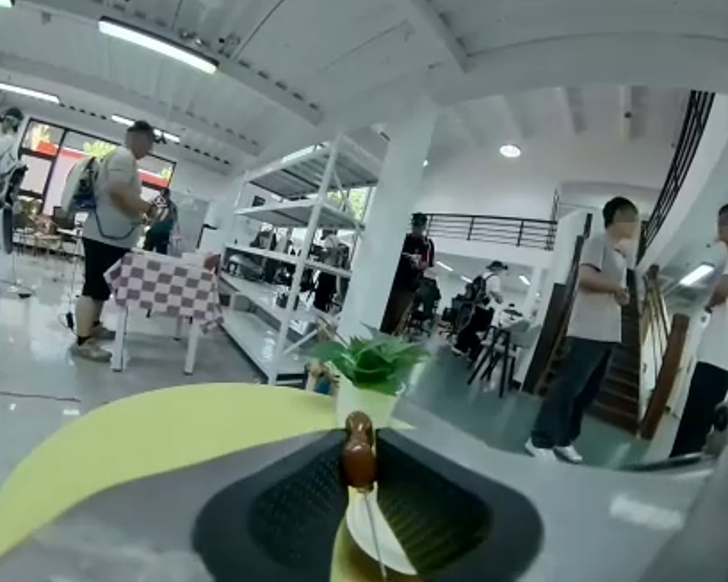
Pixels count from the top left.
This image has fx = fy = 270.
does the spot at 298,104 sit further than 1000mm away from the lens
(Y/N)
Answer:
Y
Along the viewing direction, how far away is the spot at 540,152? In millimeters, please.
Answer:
5327mm
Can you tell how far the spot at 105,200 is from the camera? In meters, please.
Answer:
1.184m
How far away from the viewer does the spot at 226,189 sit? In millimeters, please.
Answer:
5190mm
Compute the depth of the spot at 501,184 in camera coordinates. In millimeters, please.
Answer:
5987mm
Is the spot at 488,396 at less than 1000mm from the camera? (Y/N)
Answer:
N
